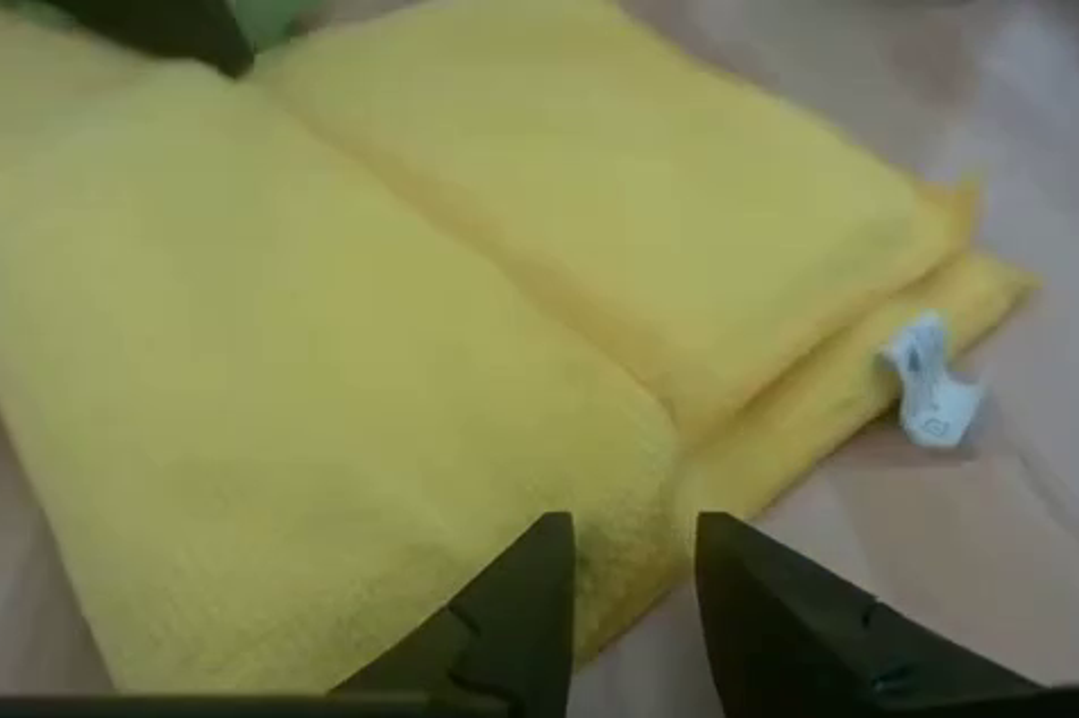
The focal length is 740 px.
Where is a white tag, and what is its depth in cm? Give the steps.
Location: (932, 388)
Endpoints: (898, 330), (960, 439)
Size in the image = sqrt((960 - 898)^2 + (439 - 330)^2) = 125 px
Physical size: about 2.4 cm
Depth = focal length * physical size / size in the image = 740 * 2.4 / 125 = 14.2 cm
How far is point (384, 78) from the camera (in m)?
0.210
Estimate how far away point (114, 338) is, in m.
0.126
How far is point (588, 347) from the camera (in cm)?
13.7
